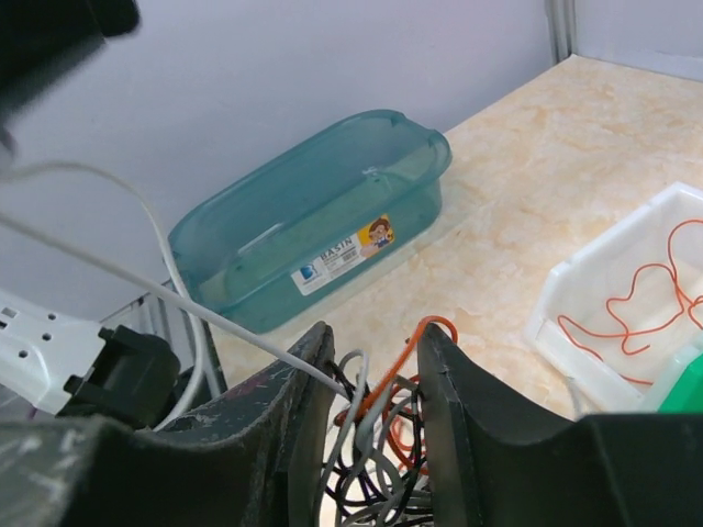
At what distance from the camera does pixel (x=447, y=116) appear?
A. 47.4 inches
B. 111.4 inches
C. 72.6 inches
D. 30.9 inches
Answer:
D
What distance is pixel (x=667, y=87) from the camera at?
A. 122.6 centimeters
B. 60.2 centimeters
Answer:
B
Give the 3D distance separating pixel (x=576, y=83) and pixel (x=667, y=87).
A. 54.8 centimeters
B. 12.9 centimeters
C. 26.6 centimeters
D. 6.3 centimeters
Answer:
B
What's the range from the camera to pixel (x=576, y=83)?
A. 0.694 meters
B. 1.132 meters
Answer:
A
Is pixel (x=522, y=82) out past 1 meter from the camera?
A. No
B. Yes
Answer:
A
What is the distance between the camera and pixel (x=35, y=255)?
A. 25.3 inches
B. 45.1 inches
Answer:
A
